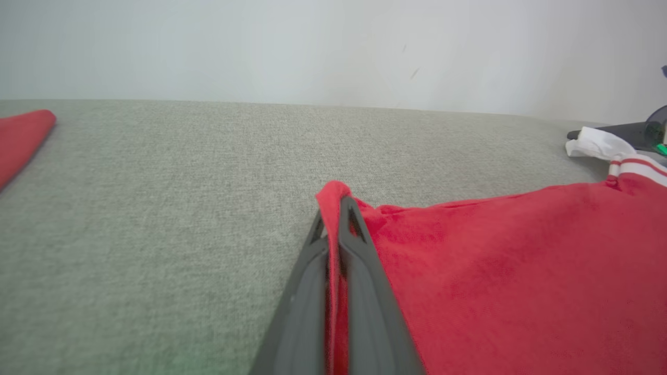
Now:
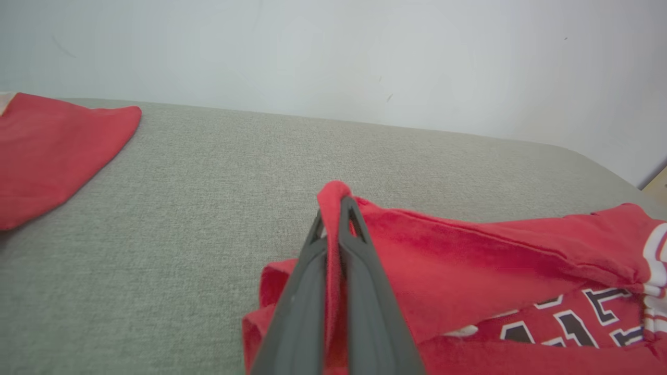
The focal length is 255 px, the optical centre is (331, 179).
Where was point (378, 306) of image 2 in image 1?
on the gripper
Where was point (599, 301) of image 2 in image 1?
out of view
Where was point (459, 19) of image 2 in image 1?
out of view
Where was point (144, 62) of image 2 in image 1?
[87, 39]
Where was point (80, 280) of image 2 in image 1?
out of view
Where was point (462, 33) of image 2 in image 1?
out of view
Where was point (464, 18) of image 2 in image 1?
out of view
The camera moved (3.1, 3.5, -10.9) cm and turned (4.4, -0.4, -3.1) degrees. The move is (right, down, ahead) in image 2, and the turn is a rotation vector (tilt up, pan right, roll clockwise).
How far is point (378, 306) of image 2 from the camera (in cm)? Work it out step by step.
In image 1: it moves with the camera, so can't triangulate
Estimated depth ≈ 6.0 cm
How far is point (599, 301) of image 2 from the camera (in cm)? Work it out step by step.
In image 1: out of view, so can't triangulate
Estimated depth ≈ 17.3 cm
